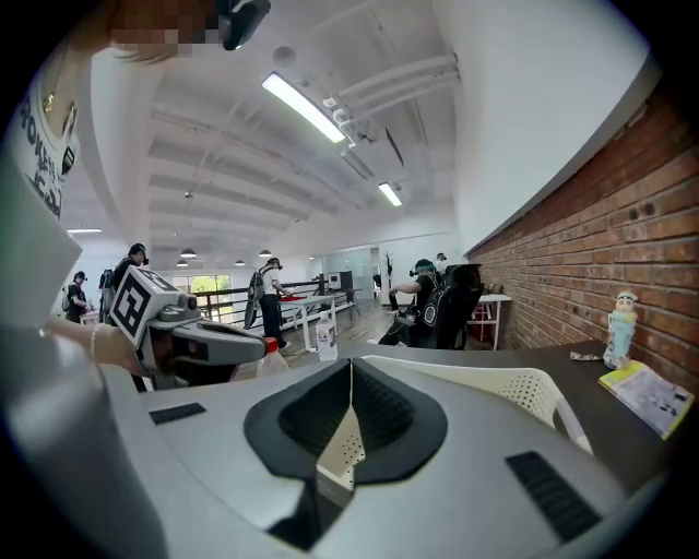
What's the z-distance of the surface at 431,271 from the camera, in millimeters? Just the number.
1631
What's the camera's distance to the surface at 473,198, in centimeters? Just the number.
187.1
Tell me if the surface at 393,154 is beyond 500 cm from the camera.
no
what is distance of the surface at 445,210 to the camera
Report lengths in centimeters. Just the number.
420.8
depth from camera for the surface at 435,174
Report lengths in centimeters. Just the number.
305.9
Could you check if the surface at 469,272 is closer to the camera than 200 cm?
yes
